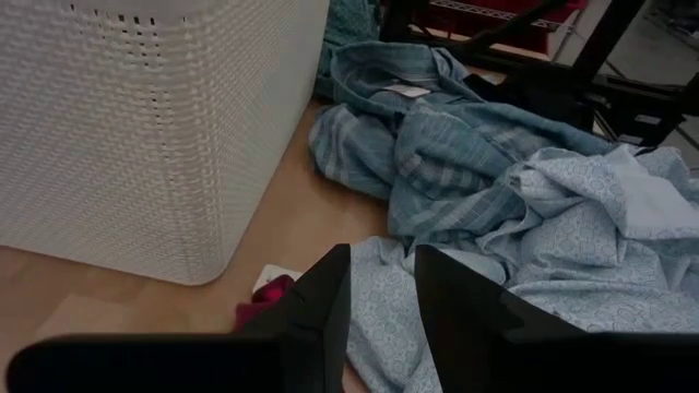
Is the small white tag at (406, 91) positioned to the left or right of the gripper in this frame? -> Right
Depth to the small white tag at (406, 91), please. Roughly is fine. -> 394 mm
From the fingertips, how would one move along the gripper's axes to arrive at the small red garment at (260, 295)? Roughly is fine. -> 71 mm left; 83 mm down; 101 mm forward
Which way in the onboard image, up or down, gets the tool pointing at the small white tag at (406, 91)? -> Up
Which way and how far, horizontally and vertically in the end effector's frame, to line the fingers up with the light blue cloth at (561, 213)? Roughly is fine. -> 130 mm right; 33 mm down
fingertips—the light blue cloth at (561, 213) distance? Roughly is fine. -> 182 mm
